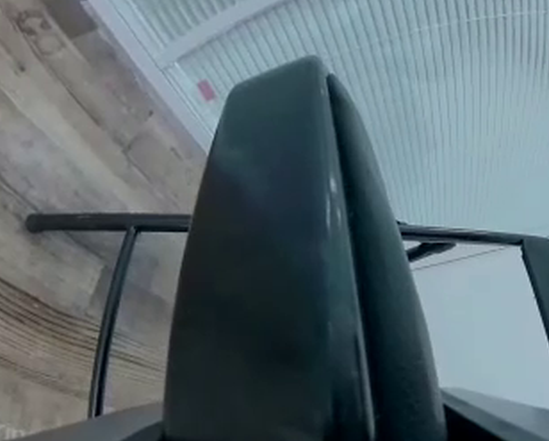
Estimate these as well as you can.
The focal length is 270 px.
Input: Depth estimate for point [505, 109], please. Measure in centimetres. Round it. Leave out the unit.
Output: 54
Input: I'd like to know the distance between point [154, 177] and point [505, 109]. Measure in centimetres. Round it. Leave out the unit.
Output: 87
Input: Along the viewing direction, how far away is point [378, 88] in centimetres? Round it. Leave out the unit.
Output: 58
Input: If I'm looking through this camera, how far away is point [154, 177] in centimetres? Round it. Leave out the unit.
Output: 54
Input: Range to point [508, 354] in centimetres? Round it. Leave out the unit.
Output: 75
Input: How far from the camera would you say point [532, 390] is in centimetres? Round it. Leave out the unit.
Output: 63
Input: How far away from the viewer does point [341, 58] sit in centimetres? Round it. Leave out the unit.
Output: 55
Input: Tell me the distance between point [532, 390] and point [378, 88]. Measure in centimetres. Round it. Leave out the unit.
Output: 125
